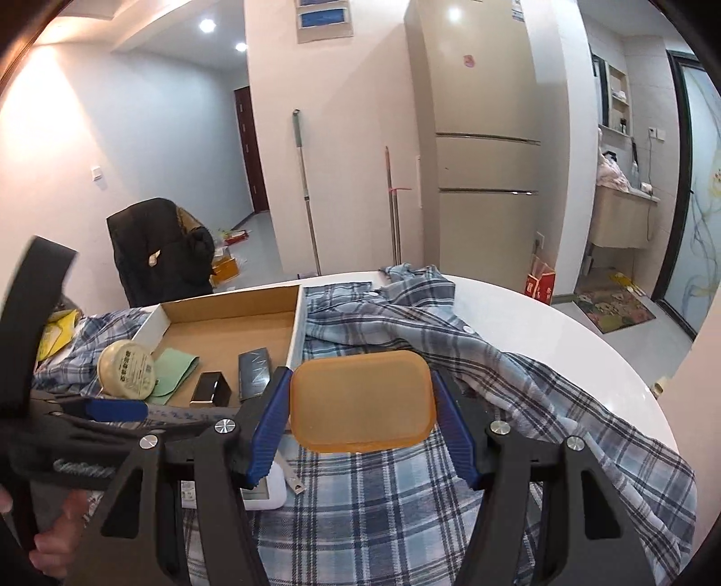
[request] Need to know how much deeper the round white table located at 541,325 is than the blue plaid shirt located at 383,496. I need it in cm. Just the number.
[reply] 13.7
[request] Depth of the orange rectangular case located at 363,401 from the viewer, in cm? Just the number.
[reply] 10.1
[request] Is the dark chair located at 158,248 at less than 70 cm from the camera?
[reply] No
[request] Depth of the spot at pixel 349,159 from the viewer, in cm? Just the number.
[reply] 145.4
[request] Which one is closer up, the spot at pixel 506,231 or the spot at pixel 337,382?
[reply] spot at pixel 337,382
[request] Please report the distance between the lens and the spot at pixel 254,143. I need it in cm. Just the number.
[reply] 359.4
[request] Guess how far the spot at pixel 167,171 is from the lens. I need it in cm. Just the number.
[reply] 200.9
